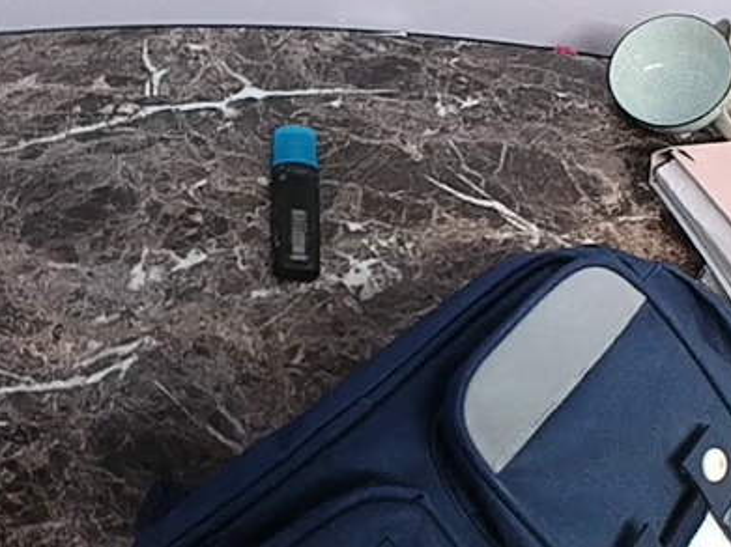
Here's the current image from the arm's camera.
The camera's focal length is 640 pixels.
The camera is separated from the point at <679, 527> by twenty-two centimetres.
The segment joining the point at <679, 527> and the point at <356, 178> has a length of twenty-seven centimetres.
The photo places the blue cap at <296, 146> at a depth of thirty-seven centimetres.
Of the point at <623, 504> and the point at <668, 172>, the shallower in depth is the point at <623, 504>.
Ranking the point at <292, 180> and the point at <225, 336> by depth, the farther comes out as the point at <292, 180>.
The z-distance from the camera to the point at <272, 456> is twenty-one centimetres.
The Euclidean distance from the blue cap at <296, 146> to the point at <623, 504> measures twenty-six centimetres.
